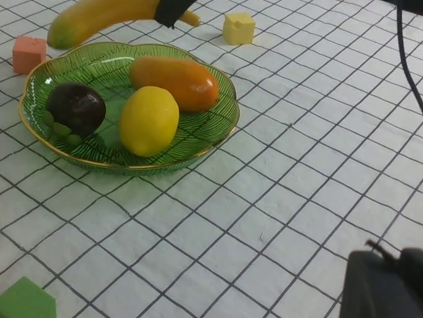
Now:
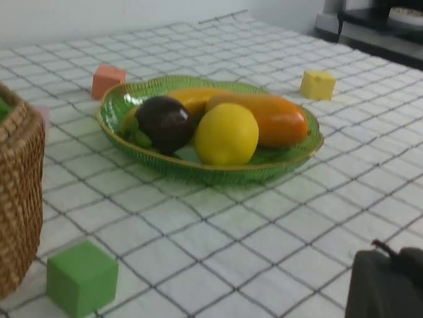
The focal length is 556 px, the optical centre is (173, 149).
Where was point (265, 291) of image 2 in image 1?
[187, 292]
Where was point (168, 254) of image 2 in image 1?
[101, 264]
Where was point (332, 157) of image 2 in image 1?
[250, 122]
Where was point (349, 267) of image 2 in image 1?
[259, 253]
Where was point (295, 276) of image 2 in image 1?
[213, 271]
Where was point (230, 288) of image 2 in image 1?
[158, 293]
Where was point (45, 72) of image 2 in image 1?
out of view
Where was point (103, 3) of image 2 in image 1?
out of view
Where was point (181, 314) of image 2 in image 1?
out of view
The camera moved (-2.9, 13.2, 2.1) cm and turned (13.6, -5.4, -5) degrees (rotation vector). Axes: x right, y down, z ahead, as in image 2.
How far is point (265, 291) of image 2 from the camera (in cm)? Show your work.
In image 1: (187, 292)
Lens distortion: small
Without the rotation = (187, 292) rotated by (-13.6, 5.4, 5) degrees = (224, 449)
Parallax in y = 449 − 291 = 158 px
Pixels from centre = 449 − 149 = 300 px
Depth = (focal length × move down − pixels from centre × move ahead) ÷ parallax = (556 × 13.2 − 300 × 2.1) ÷ 158 = (7339.2 − 630) ÷ 158 = 6709.2 ÷ 158 = 42.5 cm
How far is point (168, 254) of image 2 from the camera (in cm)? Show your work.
In image 1: (101, 264)
Lens distortion: small
Without the rotation = (101, 264) rotated by (-13.6, 5.4, 5) degrees = (134, 405)
Parallax in y = 405 − 254 = 151 px
Pixels from centre = 405 − 149 = 256 px
Depth = (focal length × move down − pixels from centre × move ahead) ÷ parallax = (556 × 13.2 − 256 × 2.1) ÷ 151 = (7339.2 − 537.6) ÷ 151 = 6801.6 ÷ 151 = 45.0 cm
